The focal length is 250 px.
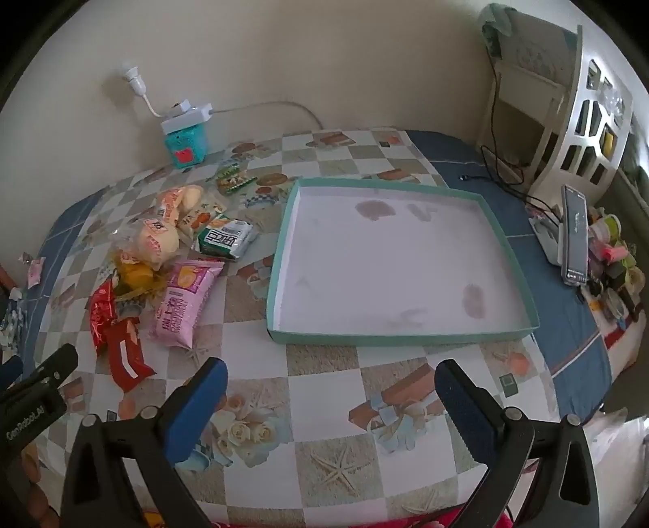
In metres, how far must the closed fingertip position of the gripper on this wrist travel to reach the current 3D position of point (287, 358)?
0.11

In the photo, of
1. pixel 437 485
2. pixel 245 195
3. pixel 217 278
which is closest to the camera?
pixel 437 485

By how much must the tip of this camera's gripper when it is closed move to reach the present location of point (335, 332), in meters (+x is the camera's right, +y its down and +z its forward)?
(0.005, 0.008, 0.109)

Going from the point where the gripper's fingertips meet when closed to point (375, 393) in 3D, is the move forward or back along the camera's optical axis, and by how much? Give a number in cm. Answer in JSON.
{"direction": "forward", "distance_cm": 7.6}

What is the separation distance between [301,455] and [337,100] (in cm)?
63.4

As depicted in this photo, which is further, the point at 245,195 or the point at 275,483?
the point at 245,195

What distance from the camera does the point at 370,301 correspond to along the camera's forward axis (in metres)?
0.26

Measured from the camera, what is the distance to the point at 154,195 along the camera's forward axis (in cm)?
39.2

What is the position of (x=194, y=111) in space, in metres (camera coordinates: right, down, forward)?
(-0.271, -0.354, 0.356)

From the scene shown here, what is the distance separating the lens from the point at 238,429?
0.609 ft

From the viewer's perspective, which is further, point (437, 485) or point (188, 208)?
point (188, 208)

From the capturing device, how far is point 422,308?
25.1 centimetres

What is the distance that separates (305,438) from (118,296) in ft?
0.93

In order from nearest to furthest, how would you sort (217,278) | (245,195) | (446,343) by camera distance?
(446,343) → (217,278) → (245,195)

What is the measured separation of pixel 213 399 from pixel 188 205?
1.122 feet

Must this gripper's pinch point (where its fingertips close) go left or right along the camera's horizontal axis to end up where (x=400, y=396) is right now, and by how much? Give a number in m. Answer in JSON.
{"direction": "right", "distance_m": 0.063}

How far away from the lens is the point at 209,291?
26.8cm

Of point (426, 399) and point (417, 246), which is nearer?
point (426, 399)

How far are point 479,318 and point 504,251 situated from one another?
0.12 m

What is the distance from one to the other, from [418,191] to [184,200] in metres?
0.36

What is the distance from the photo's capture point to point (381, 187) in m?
0.34

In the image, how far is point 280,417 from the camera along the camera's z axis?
0.635 feet

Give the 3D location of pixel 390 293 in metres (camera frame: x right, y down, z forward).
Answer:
(0.065, 0.008, 0.262)

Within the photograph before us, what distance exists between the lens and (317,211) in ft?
1.09

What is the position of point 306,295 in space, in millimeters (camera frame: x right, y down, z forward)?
(-24, 10, 261)

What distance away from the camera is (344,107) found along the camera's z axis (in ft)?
1.54

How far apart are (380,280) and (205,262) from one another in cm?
20.0
